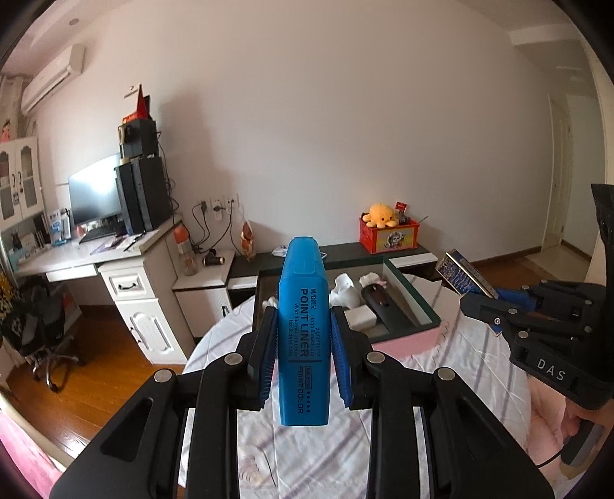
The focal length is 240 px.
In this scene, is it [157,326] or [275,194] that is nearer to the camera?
[157,326]

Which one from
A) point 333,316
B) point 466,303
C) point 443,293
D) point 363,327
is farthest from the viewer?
point 443,293

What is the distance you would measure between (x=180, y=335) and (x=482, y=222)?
7.764 feet

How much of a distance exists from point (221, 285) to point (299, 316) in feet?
3.508

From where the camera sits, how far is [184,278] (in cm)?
114.7

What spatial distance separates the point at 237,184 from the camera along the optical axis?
129.0 cm

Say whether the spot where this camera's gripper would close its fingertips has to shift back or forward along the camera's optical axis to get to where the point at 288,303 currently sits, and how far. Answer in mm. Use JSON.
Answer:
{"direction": "back", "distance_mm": 19}

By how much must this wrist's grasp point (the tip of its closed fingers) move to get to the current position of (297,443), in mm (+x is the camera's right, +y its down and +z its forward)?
(-4, 185, 77)

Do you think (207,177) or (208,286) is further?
(207,177)

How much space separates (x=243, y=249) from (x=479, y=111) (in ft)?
6.779

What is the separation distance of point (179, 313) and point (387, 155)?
1.523 metres

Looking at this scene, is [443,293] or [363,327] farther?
[443,293]

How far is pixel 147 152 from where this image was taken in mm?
942

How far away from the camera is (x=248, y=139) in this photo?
1.197 m

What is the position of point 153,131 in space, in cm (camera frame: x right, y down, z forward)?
(-80.0, -65.3, 97.2)

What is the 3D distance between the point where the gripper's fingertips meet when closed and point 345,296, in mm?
290

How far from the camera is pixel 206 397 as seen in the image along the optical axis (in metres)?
0.057

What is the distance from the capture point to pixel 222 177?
1262mm

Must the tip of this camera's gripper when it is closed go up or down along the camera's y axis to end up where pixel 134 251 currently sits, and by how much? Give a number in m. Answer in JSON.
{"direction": "up", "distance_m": 0.039}

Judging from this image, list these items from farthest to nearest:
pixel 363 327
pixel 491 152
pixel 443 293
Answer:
1. pixel 491 152
2. pixel 443 293
3. pixel 363 327

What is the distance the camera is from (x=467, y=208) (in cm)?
152.4

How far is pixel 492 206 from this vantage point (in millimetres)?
1548

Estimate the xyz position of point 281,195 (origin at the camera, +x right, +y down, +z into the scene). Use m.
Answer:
(-0.115, -0.330, 1.349)

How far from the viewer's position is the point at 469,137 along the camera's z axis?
1.303m

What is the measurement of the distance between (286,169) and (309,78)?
573 millimetres

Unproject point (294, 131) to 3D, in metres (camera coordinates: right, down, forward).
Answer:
(-0.040, -0.683, 1.211)

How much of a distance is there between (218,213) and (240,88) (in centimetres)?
75.6
